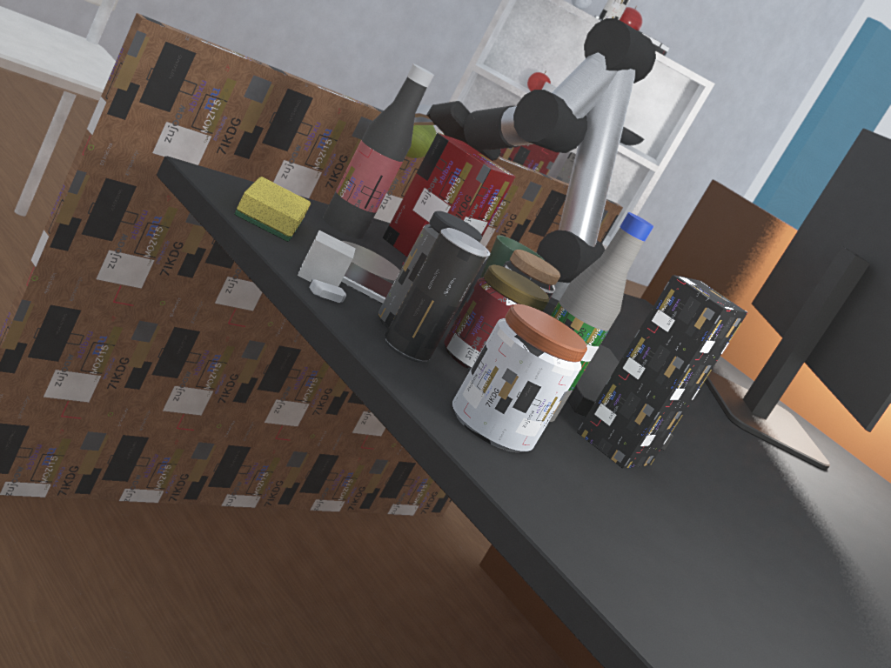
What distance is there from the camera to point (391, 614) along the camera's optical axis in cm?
198.9

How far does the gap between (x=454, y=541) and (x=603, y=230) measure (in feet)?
2.33

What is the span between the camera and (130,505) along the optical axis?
1889 mm

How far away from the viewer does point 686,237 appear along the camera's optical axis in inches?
82.36

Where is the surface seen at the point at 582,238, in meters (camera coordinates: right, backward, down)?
(0.189, -1.566, -0.131)

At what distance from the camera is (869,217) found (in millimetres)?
1679

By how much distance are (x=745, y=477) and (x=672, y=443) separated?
0.348 ft

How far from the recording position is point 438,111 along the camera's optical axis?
165.5 centimetres

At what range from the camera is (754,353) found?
1.96m

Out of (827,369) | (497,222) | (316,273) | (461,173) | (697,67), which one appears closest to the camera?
(316,273)

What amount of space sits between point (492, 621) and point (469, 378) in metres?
1.18

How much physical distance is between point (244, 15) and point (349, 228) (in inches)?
118.61

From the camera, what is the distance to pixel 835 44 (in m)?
6.13

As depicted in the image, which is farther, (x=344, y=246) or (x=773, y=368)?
(x=773, y=368)

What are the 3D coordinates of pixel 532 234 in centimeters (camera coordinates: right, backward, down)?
(16.1, -211.7, -18.5)

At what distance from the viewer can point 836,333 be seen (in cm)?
160.8

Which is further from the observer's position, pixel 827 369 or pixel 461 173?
pixel 827 369
